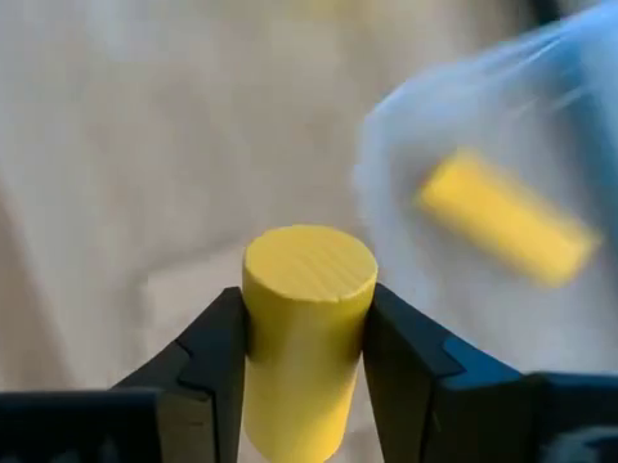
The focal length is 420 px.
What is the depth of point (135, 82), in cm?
24.7
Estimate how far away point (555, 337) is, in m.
0.244
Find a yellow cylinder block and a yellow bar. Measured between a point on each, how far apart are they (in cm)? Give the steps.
Yellow cylinder block: pixel (309, 265), depth ≈ 8.9 cm
Yellow bar: pixel (475, 199), depth ≈ 22.2 cm
Difference across the image ≈ 10.8 cm
Depth difference = 22.2 - 8.9 = 13.3 cm
Straight-line distance = √(difference across the image² + depth difference²) = √(10.8² + 13.3²) = 17.1 cm
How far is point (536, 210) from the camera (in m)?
0.221
